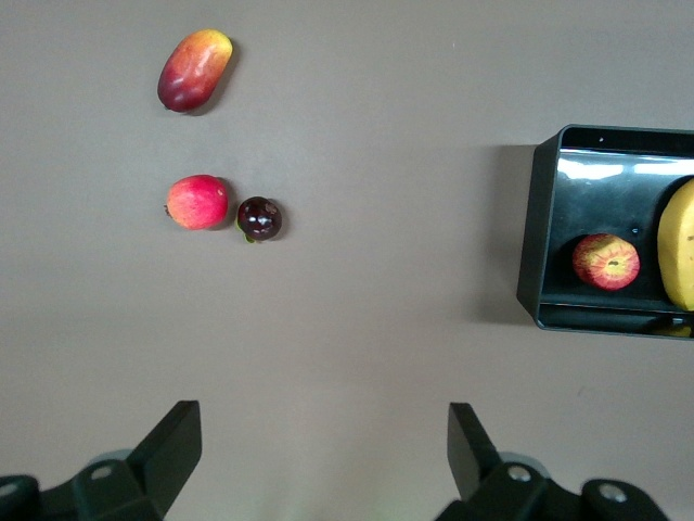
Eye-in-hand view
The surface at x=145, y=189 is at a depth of 61.9 centimeters.
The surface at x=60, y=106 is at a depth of 60.7 centimeters.
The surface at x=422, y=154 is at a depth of 58.4 centimeters.
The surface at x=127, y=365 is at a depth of 66.7 centimeters.
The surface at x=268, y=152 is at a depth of 59.8 centimeters.
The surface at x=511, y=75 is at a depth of 56.0 centimeters.
